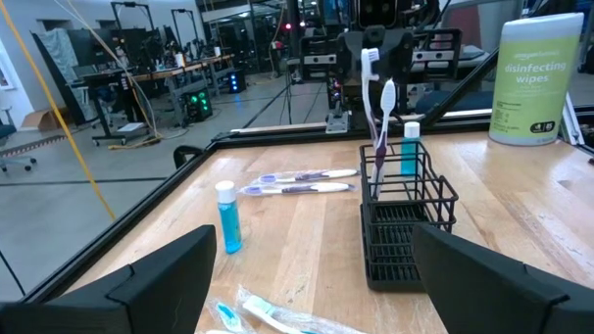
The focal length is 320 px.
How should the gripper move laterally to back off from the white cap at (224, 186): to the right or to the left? right
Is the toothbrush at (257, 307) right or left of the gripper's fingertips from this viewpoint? left
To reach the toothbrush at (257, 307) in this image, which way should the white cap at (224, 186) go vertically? down
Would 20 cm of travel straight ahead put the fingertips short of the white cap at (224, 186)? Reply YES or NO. YES
